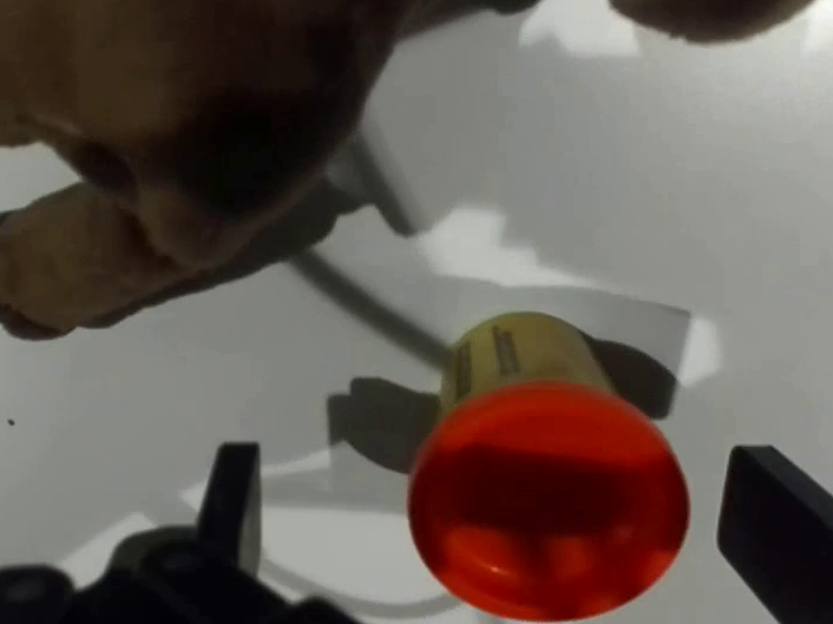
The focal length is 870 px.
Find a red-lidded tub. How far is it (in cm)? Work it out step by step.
Location: (549, 504)
Edge pixels: (426, 565), (629, 403)
Span in pixels = √((629 − 426)² + (565 − 403)²) = 260 px
Real span ≈ 5.1 cm
Depth = focal length × real span ÷ span in pixels = 870 × 5.1 ÷ 260 = 17.1 cm
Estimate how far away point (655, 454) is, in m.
0.160
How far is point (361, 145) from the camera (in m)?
0.191
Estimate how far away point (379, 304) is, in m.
0.208
